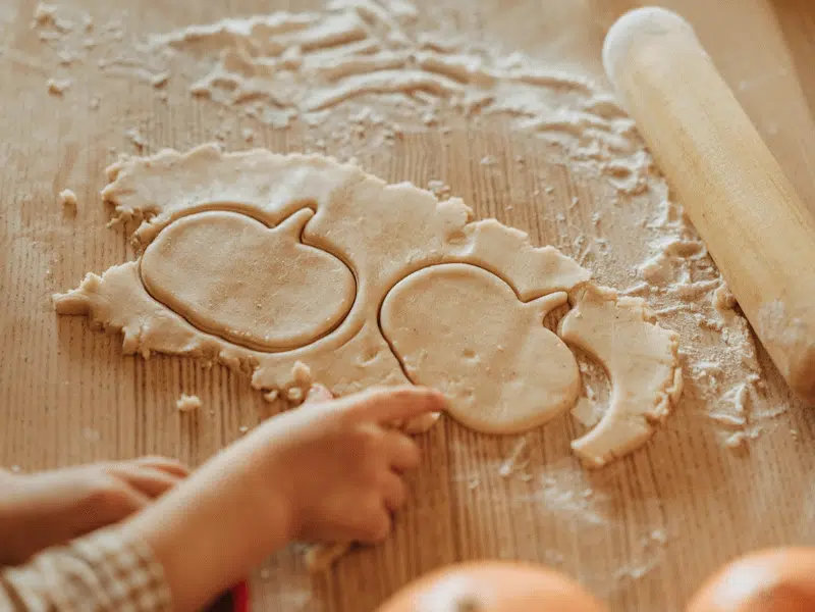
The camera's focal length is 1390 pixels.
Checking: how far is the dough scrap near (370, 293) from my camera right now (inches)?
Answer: 24.4 inches
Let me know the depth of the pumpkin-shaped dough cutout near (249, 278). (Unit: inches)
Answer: 24.7 inches
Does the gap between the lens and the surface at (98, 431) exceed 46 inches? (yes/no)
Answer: no
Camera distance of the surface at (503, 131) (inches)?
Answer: 28.1 inches
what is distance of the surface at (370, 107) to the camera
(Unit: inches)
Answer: 28.4 inches
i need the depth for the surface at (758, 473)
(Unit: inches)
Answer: 23.0 inches
